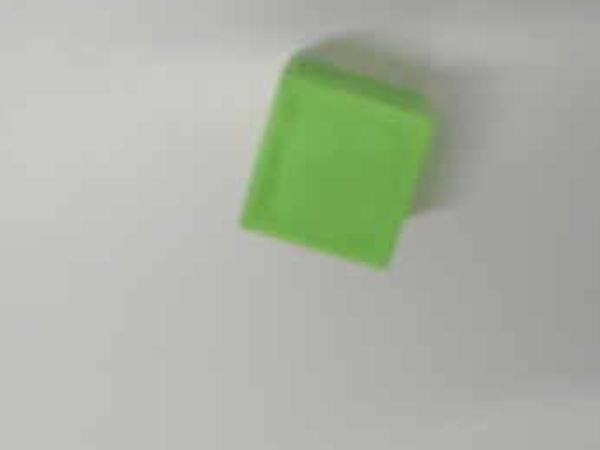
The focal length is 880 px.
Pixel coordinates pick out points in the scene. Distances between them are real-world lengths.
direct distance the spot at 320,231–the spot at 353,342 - 82 mm
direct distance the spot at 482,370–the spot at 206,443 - 121 mm
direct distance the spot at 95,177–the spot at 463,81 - 149 mm
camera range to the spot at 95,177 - 353 mm
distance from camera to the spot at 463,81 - 332 mm
